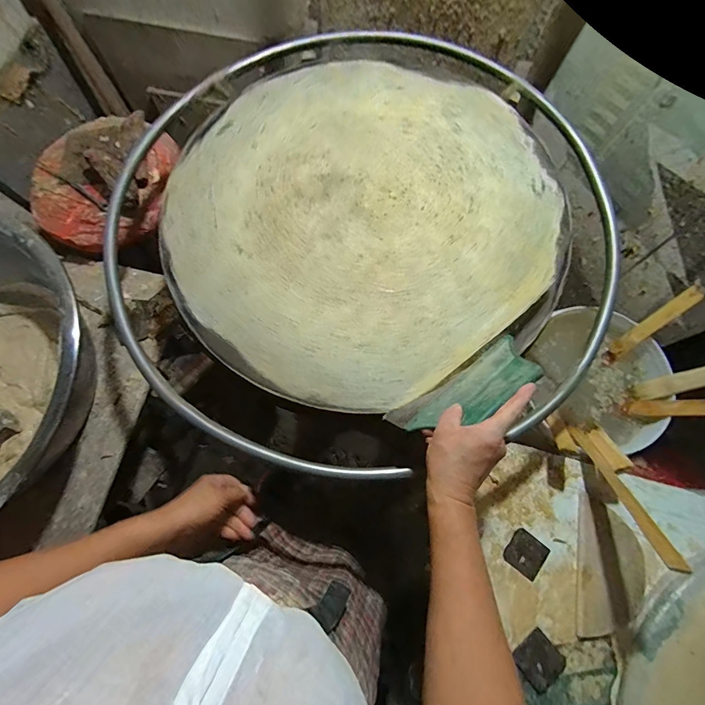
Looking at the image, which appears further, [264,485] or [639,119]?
[264,485]

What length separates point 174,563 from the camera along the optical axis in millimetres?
272

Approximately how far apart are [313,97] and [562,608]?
3.150ft

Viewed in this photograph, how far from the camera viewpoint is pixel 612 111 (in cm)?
72.7

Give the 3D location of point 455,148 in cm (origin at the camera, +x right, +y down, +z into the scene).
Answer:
(17.4, -34.5, 62.1)

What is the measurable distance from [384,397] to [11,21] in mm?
1227

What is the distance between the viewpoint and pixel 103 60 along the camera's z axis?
0.98m

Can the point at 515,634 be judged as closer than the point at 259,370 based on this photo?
No

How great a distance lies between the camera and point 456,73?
2.806ft

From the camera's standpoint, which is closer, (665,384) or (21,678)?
(21,678)

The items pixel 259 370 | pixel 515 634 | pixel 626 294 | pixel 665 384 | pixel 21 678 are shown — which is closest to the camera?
pixel 21 678

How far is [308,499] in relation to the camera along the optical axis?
4.287 ft

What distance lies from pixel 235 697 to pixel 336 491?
1.13 m

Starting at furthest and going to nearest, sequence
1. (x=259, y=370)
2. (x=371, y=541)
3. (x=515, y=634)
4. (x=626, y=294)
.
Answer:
1. (x=371, y=541)
2. (x=626, y=294)
3. (x=515, y=634)
4. (x=259, y=370)

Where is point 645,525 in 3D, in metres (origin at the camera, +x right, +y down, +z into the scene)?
(0.398, 0.235, 0.500)

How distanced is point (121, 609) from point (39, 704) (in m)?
0.05

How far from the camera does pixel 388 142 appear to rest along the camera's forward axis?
0.62m

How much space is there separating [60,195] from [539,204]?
92.2 centimetres

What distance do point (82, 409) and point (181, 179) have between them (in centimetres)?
47.1

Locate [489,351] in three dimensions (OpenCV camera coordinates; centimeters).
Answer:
(18.3, -0.2, 49.1)

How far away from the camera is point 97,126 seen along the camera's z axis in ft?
2.67

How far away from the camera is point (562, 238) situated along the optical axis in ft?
1.89

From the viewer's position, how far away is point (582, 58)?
28.65 inches
